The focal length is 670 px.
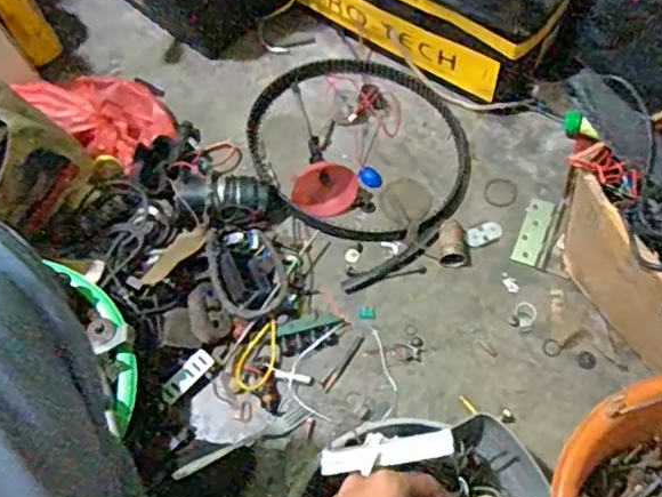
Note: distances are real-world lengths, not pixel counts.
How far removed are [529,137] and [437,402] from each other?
0.398 m

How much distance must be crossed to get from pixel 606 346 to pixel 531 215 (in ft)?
0.656

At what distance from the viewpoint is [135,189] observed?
83.4 centimetres

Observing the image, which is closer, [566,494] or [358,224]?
[566,494]

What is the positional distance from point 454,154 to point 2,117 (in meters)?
0.533

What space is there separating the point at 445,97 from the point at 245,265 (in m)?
0.376

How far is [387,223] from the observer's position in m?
0.845

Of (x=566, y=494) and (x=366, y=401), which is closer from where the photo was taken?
(x=566, y=494)

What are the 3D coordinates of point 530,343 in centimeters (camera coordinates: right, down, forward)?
(23.9, 11.4, 77.8)

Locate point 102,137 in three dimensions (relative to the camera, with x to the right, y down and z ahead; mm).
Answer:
(-287, -139, 870)

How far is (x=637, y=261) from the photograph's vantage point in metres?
0.604

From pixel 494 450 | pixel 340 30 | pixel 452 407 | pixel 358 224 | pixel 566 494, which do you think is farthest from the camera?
pixel 340 30

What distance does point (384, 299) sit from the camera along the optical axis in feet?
2.691

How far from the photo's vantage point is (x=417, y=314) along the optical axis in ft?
2.639

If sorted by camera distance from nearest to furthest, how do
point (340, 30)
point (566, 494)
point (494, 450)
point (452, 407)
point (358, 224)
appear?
point (566, 494) → point (494, 450) → point (452, 407) → point (358, 224) → point (340, 30)

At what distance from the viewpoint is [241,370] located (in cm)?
78.6

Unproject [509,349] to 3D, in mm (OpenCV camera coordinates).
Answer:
(208, 117, 756)

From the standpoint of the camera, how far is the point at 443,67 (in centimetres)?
92.7

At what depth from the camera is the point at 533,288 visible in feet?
2.695

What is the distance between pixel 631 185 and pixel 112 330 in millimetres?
537

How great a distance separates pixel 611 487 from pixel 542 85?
0.525 m

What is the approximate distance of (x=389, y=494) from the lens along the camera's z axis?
1.402ft

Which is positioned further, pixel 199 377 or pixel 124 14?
pixel 124 14
